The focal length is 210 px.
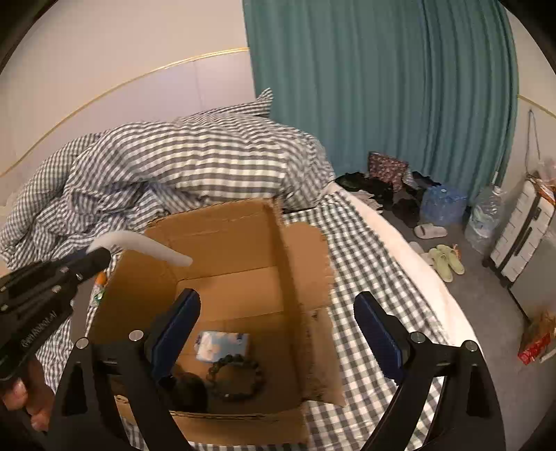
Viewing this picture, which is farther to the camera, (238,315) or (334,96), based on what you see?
(334,96)

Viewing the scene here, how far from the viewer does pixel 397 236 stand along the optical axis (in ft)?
1.336

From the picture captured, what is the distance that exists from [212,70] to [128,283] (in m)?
1.255

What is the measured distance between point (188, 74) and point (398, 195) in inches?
71.93

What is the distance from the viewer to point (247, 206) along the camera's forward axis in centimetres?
32.6

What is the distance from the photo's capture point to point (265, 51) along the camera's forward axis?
98.3cm

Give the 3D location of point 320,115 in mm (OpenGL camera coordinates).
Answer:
(310, 851, -1373)

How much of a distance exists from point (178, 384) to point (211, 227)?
9.99 inches

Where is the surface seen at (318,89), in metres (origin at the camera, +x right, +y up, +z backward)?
(0.281, 1.000, -1.236)

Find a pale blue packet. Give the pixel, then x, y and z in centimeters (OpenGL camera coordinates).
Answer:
(222, 342), at (-8.0, -15.9, -27.6)

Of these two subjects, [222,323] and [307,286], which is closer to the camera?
[307,286]

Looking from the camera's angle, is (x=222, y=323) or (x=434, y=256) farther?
(x=434, y=256)

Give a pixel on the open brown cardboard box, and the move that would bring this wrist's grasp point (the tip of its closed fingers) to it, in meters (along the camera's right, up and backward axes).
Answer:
(222,264), offset (-0.104, -0.022, -0.262)

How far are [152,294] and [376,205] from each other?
1.547 meters

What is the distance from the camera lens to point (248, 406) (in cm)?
21.5

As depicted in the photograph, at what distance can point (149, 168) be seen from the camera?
1.085 feet

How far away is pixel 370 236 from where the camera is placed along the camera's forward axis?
1.339 ft

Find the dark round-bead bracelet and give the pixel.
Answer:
(234, 376)

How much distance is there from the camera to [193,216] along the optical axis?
32.6 centimetres

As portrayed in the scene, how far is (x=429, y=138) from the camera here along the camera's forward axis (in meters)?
1.565
